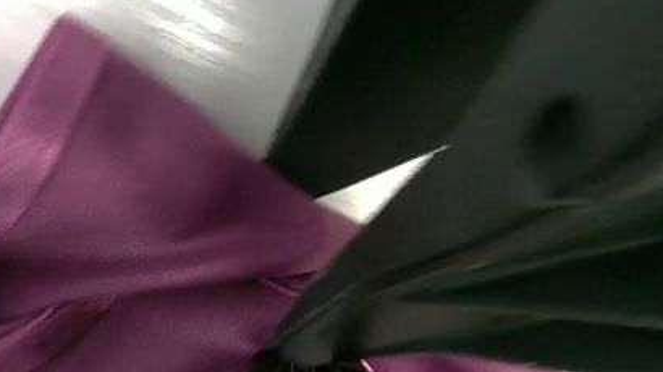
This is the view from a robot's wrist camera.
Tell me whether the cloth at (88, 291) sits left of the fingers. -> Yes.
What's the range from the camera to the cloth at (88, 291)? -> Close to 121 millimeters.
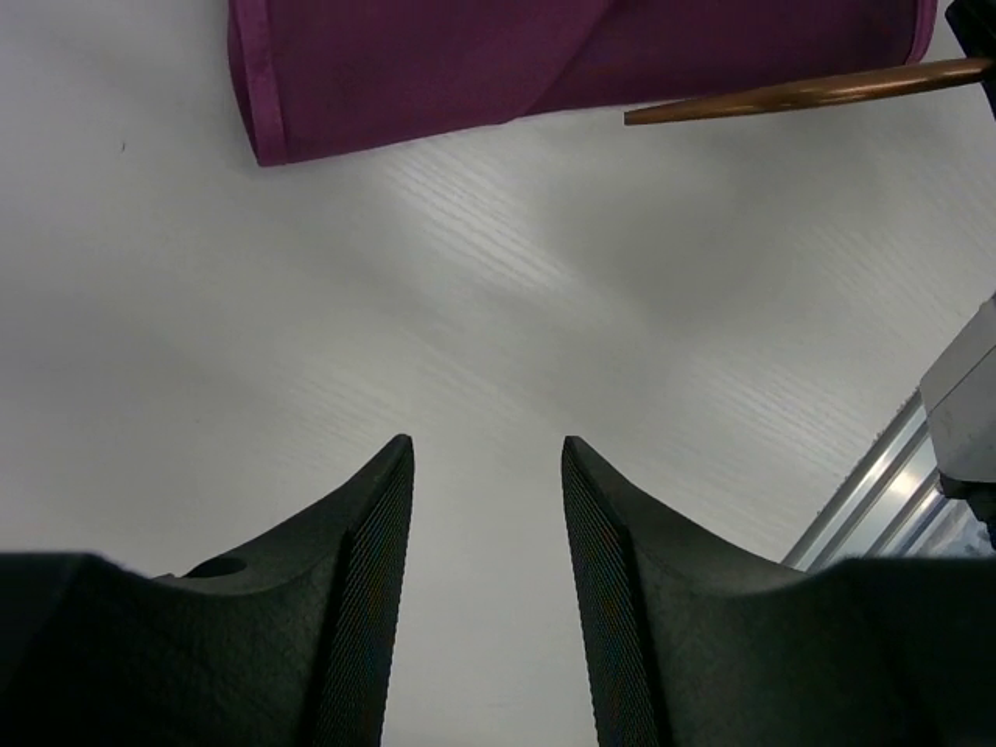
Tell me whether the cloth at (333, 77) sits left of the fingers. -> Yes.
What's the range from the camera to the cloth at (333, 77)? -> Close to 188 millimeters.
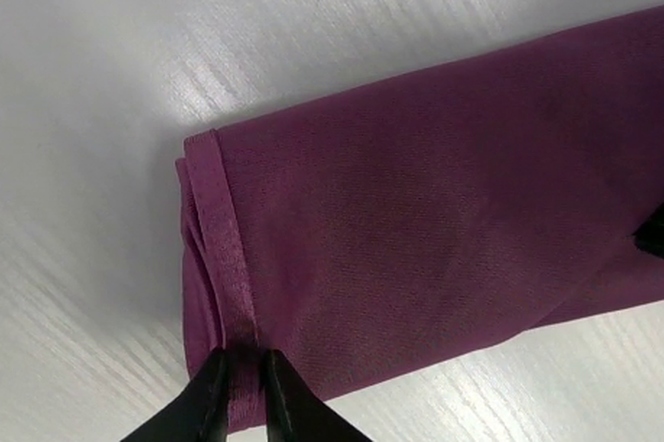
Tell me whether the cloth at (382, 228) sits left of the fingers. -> No.
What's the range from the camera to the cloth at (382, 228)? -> Close to 150 millimeters.
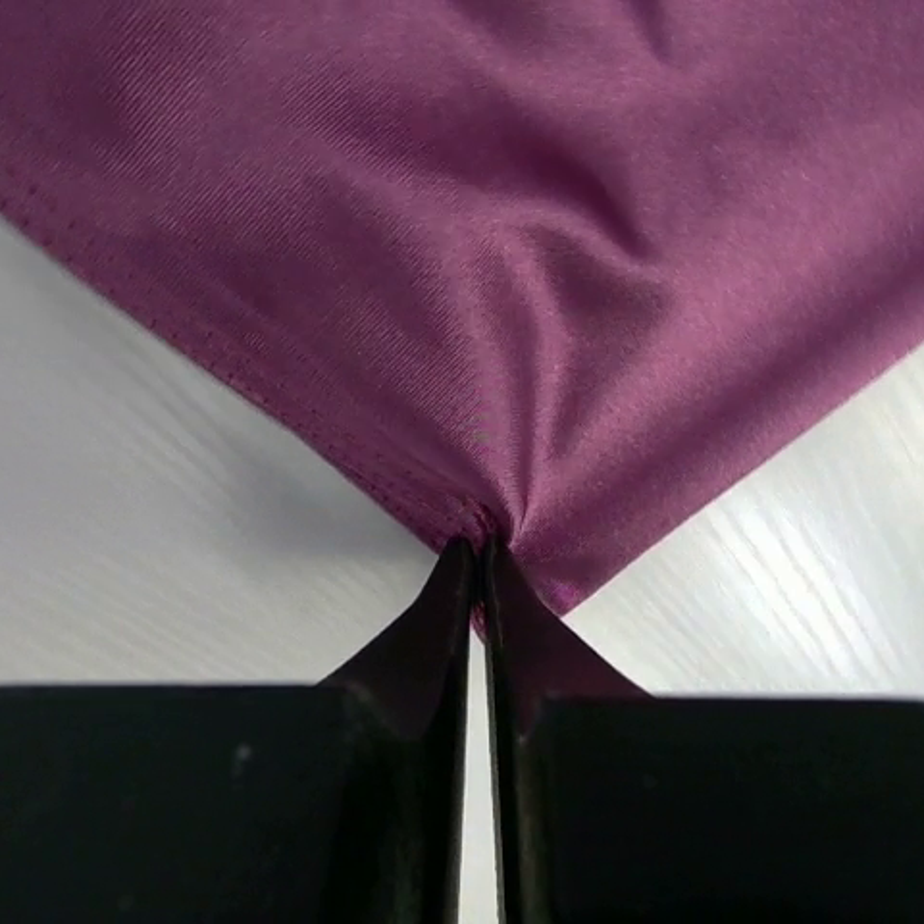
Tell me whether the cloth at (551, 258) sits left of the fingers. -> No.
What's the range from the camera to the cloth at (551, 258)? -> Close to 130 millimeters.
